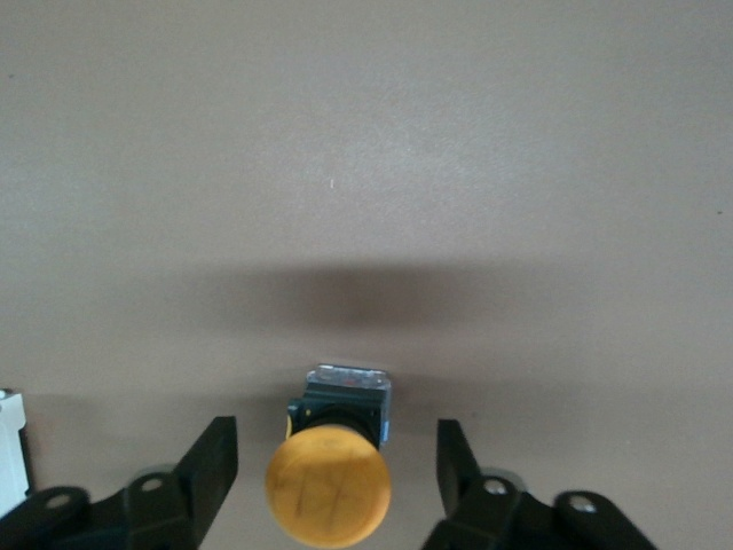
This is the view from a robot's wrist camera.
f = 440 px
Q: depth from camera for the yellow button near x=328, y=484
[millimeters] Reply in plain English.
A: The yellow button near x=328, y=484 sits about 133 millimetres away.
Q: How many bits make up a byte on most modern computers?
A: Eight bits.
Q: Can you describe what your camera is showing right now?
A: I'm looking at a plain, greyish-beige surface with soft shadows across it. Near the bottom, an object with a round yellow face and a dark body with a clear part sits between my two black gripper fingers. Part of a white object shows at the left edge.
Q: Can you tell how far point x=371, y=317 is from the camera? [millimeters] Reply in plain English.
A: Close to 205 millimetres.
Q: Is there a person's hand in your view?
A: No, there isn't.
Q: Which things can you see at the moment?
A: I can see a round yellow button-like part on a dark body, part of a white object, my two black gripper fingers and a plain greyish-beige surface.
